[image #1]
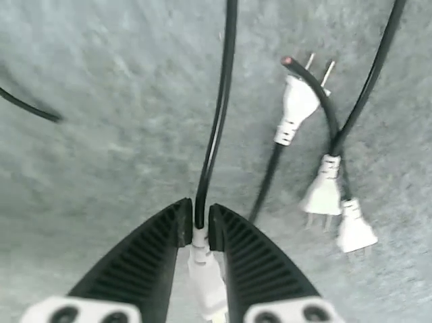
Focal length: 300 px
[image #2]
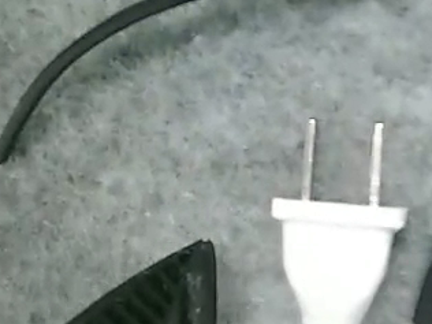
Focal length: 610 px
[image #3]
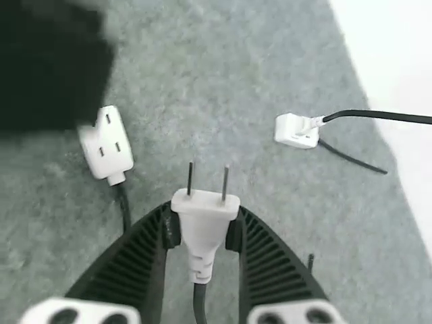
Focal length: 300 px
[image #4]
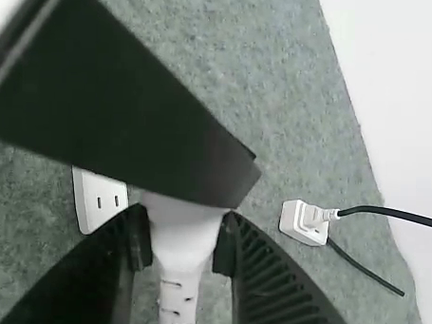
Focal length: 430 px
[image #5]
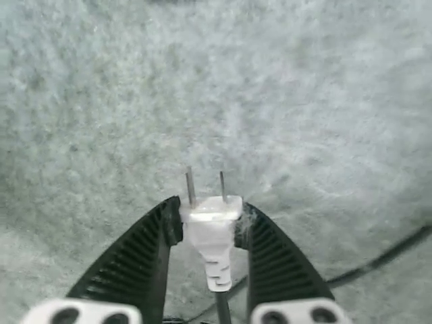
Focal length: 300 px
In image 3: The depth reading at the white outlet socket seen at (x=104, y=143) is 22 cm.
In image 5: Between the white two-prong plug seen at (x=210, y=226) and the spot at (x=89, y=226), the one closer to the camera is the white two-prong plug seen at (x=210, y=226).
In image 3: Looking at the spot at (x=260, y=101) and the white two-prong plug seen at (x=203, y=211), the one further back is the spot at (x=260, y=101).
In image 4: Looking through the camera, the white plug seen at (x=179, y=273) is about 12 cm away.
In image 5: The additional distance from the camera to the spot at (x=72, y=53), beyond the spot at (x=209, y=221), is 3 cm.
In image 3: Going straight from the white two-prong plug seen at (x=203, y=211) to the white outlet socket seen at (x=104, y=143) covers 14 cm.
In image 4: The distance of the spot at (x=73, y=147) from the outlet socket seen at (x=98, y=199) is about 22 cm.
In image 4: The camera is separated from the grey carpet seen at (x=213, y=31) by 40 cm.
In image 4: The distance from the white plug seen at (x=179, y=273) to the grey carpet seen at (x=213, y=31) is 32 cm.
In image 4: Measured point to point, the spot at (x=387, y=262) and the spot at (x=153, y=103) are 49 cm apart.
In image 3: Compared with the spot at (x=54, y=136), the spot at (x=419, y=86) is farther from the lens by 16 cm.
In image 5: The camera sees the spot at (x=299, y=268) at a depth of 9 cm.
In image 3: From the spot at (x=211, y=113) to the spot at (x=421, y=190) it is 35 cm.
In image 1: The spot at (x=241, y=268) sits 9 cm from the camera.
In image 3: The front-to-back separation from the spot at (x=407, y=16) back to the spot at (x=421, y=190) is 9 cm.
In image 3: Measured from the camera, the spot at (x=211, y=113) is 30 cm away.
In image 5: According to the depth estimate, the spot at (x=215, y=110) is 15 cm from the camera.
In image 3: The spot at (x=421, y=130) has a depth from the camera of 41 cm.
